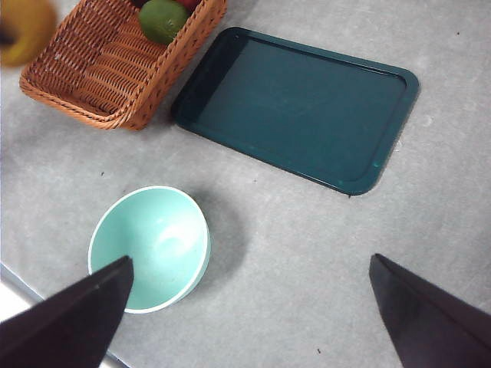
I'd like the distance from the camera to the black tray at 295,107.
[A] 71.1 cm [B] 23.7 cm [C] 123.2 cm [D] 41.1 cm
[D]
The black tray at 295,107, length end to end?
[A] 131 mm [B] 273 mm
[B]
